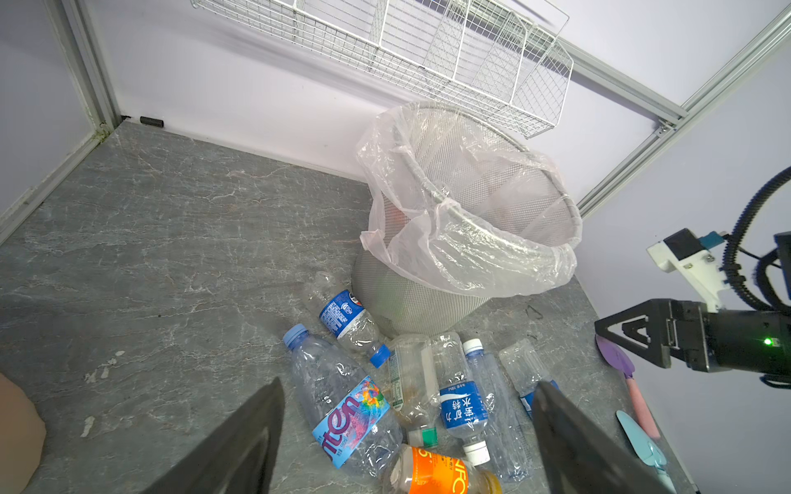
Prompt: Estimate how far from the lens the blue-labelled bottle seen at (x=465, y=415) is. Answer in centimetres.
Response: I'd say 37.8 cm.

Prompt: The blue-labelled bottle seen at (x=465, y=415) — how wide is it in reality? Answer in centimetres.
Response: Approximately 5.8 cm.

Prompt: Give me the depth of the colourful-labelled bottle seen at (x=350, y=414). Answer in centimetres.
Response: Approximately 33.3 cm.

